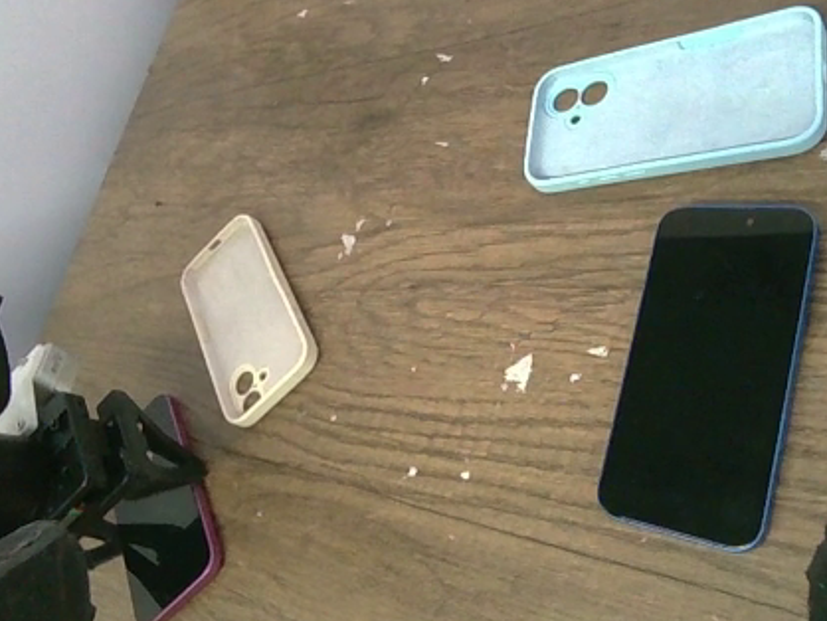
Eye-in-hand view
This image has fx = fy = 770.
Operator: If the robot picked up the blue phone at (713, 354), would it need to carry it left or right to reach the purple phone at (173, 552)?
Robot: Left.
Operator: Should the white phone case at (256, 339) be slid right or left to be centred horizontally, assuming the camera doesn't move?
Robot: Right.
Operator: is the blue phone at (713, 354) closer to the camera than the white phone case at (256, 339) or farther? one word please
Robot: Closer.
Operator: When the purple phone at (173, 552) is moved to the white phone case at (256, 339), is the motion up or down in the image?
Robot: Up.
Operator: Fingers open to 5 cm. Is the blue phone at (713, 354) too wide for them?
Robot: Yes.
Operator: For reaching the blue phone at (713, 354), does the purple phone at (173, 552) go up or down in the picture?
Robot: Up.
